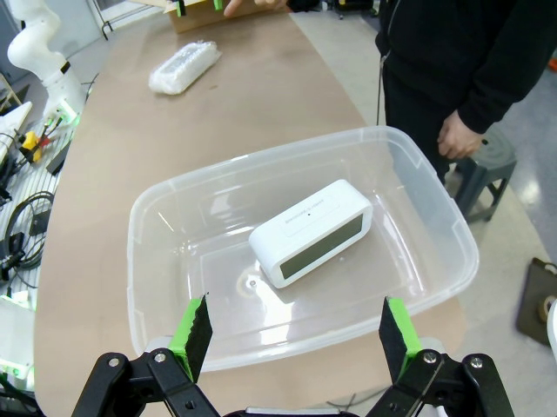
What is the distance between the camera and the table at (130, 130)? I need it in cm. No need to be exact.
Roughly 58 cm
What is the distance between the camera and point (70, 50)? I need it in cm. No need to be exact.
Roughly 301 cm
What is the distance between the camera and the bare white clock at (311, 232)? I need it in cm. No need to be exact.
Roughly 32 cm
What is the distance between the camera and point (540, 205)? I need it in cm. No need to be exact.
Roughly 131 cm
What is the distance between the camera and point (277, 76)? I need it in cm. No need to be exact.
Roughly 60 cm
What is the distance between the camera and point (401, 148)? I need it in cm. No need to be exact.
Roughly 34 cm
